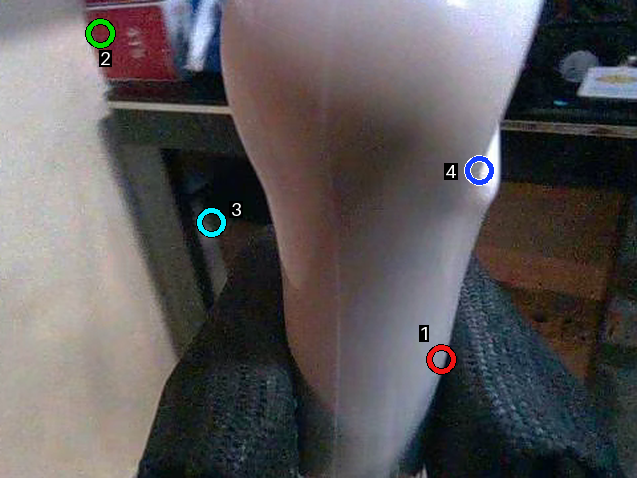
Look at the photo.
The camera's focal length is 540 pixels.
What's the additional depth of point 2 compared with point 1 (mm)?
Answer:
Roughly 702 mm.
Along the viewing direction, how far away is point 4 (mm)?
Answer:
Roughly 57 mm.
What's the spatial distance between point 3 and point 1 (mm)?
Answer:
Roughly 890 mm.
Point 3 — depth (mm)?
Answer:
Roughly 932 mm.
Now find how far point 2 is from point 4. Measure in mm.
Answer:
Roughly 839 mm.
